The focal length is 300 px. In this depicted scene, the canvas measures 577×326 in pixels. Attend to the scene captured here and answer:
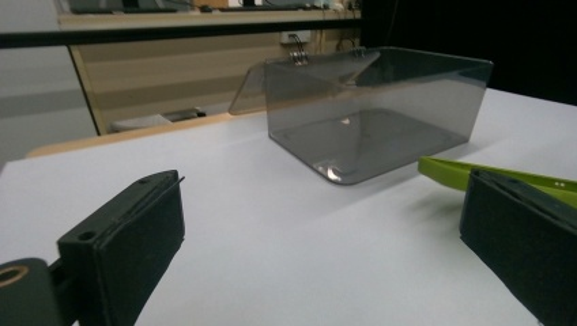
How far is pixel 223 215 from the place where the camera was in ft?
0.819

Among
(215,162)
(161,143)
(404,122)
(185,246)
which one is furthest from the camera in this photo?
(161,143)

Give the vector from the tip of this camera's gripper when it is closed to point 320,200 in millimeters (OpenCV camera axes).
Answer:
(19, 28, 156)

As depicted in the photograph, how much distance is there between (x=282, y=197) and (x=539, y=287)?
0.219m

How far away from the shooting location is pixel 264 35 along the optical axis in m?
1.488

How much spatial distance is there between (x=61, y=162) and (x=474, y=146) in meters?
0.496

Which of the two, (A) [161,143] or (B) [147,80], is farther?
(B) [147,80]

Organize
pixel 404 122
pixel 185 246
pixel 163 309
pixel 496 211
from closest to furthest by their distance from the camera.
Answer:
pixel 496 211
pixel 163 309
pixel 185 246
pixel 404 122

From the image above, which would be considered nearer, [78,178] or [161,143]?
[78,178]

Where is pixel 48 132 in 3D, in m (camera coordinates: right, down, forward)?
(-0.967, -0.121, 1.176)

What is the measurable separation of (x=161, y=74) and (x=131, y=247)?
1.445 meters

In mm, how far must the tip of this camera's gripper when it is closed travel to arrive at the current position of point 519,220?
63

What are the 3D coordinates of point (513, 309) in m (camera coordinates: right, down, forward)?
(0.132, 0.086, 0.171)

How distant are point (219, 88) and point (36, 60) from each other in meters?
0.723

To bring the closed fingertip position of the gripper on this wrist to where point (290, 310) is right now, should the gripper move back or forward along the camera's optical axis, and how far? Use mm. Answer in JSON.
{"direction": "forward", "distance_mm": 59}

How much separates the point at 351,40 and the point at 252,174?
1.691 metres

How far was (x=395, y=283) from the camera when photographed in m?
0.188

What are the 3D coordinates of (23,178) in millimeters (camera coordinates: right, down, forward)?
(-276, 17, 305)

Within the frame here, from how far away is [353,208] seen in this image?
258 millimetres

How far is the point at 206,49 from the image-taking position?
137.8 centimetres

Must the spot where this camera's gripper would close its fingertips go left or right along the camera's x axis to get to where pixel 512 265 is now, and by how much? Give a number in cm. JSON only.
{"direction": "right", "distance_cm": 4.1}

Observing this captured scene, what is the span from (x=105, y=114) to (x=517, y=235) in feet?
4.917

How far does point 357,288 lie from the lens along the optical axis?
18.4 centimetres

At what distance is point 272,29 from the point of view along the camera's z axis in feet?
3.907

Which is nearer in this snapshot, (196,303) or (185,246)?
(196,303)

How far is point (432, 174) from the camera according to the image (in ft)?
0.813

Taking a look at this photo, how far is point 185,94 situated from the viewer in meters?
1.437
